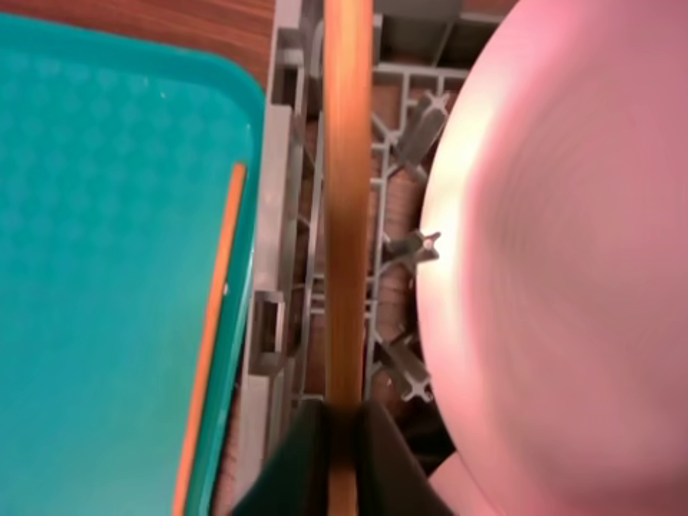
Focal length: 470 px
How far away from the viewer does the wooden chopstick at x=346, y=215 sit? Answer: ~75 millimeters
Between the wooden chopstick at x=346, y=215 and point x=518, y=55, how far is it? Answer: ~139 millimeters
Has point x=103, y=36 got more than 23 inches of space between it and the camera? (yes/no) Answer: No
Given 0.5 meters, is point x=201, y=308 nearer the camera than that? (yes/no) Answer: Yes
